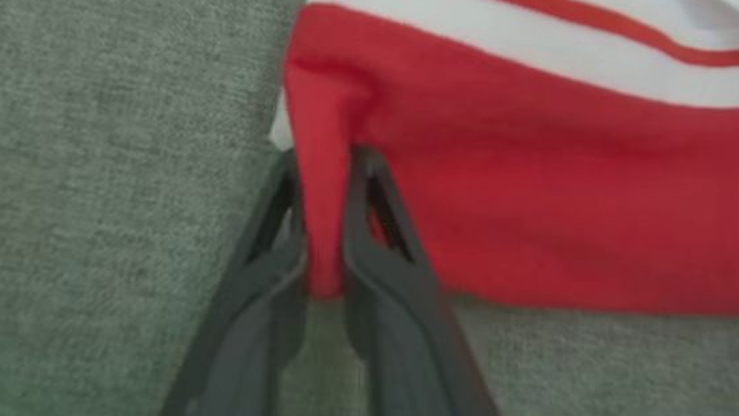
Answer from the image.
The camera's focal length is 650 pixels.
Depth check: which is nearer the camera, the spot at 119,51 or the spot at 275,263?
the spot at 275,263

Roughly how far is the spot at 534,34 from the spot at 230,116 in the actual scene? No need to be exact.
about 5 cm

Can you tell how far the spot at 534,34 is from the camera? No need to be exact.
about 11 cm

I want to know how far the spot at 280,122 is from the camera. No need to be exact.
about 11 cm

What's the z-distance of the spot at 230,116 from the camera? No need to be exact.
about 11 cm

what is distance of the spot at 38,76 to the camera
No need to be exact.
about 10 cm

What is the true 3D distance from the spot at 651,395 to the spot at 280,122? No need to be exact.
about 8 cm

